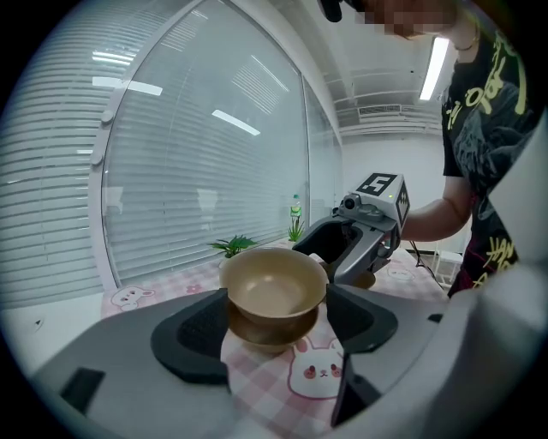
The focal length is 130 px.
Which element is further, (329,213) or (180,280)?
(329,213)

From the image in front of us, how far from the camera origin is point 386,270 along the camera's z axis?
0.946ft

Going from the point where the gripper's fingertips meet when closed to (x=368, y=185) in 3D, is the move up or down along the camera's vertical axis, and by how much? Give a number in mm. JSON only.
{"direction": "up", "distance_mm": 111}

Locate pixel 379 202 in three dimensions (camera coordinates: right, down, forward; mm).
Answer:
(140, -26, 148)

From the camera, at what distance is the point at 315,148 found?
1.100 meters

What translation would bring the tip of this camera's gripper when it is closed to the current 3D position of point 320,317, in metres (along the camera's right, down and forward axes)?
(0.061, 0.097, 0.060)

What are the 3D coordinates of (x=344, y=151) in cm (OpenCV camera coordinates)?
(162.7, -169.8, 267.6)

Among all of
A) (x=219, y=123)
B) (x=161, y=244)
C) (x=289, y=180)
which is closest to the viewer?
(x=161, y=244)

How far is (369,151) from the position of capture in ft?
7.982

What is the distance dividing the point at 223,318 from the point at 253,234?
0.493 meters

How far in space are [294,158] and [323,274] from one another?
837 millimetres

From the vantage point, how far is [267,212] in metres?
0.630

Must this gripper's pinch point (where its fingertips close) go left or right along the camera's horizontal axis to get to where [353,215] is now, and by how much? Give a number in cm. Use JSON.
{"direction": "right", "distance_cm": 11.3}

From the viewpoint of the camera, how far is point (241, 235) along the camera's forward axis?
1.666ft

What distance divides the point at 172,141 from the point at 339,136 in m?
3.112

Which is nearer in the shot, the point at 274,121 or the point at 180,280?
the point at 180,280

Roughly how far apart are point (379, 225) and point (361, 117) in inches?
133.55

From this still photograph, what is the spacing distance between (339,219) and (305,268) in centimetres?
10.3

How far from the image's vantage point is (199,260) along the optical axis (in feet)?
1.180

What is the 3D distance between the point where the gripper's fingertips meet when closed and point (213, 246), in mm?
230

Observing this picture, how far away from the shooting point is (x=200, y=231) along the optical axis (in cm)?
36.7

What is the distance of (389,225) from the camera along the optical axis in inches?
5.40

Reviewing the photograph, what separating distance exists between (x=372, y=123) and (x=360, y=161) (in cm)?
92.7

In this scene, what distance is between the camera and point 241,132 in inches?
17.70

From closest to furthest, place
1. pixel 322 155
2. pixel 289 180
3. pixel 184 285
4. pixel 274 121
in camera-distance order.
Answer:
pixel 184 285 → pixel 274 121 → pixel 289 180 → pixel 322 155

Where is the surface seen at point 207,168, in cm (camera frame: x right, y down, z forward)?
(-21.9, -16.9, 36.4)

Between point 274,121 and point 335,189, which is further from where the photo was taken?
point 335,189
